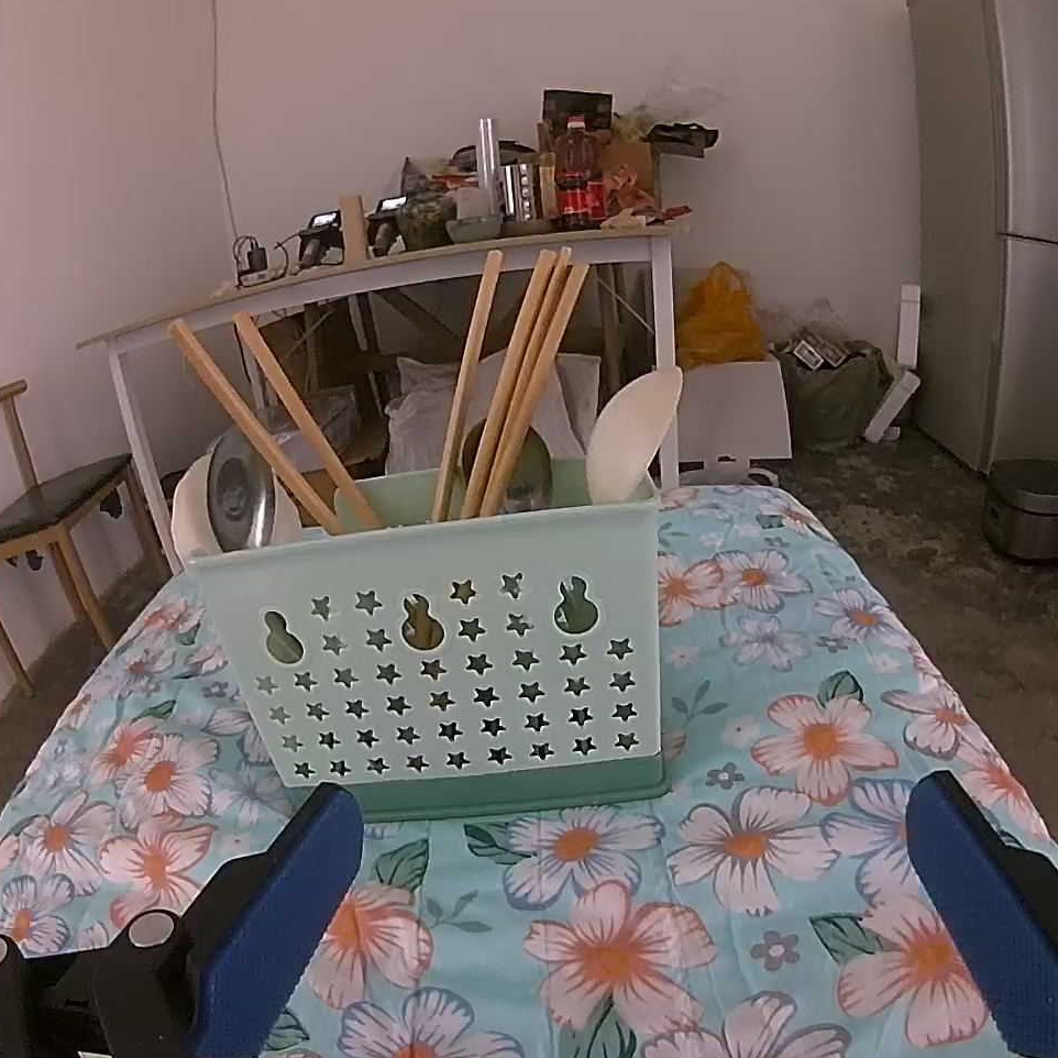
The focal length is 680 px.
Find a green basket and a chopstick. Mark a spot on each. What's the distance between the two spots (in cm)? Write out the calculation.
Green basket: pixel (438, 669), depth ≈ 26.1 cm
Chopstick: pixel (242, 321), depth ≈ 24.5 cm
Difference across the image ≈ 17.7 cm
Depth difference = 26.1 − 24.5 = 1.6 cm
Total distance = √(difference across the image² + depth difference²) = √(17.7² + 1.6²) = 17.8 cm
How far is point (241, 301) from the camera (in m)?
0.984
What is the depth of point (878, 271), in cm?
205.0
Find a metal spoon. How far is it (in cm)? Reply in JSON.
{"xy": [242, 485], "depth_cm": 26.5}
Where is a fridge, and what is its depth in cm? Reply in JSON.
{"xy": [1036, 98], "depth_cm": 120.6}
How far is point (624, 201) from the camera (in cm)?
160.7
